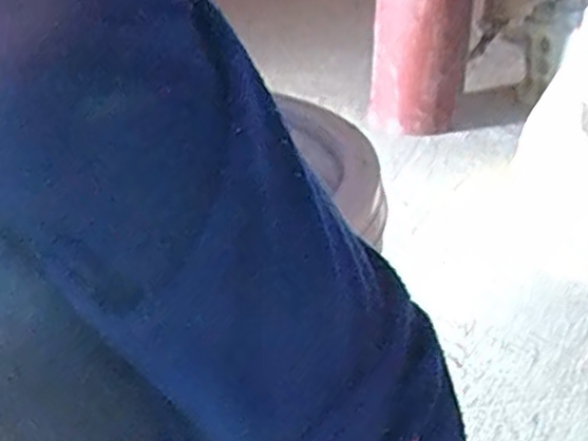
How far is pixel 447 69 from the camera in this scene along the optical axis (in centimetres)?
129.8

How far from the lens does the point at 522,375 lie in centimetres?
84.0

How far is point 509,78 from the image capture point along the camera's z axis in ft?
4.960

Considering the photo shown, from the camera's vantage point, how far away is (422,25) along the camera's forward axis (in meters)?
1.250

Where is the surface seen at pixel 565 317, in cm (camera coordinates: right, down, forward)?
(34.2, 12.2, 94.3)

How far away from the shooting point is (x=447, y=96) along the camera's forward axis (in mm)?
1361

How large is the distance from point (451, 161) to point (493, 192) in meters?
0.103

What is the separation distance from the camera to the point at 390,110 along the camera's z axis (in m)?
1.372

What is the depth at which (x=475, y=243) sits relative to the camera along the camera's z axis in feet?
4.299

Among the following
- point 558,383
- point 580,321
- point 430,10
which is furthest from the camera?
point 430,10

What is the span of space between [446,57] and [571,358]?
61.3cm

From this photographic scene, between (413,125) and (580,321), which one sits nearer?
(580,321)

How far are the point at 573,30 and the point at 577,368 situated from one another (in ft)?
1.848

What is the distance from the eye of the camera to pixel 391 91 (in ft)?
4.408

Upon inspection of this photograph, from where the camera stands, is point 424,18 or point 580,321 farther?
point 424,18

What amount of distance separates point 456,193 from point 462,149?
0.266 feet

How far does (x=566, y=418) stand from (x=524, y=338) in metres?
0.162

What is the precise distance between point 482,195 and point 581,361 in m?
0.464

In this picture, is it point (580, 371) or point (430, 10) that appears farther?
point (430, 10)

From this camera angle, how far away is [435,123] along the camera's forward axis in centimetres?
139.2

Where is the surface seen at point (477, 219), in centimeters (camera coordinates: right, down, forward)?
(31.2, 0.0, 128.4)

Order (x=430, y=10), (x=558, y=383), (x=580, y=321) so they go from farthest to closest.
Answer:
(x=430, y=10) → (x=580, y=321) → (x=558, y=383)

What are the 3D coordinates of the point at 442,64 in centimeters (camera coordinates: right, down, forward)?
(25.0, -25.9, 129.0)
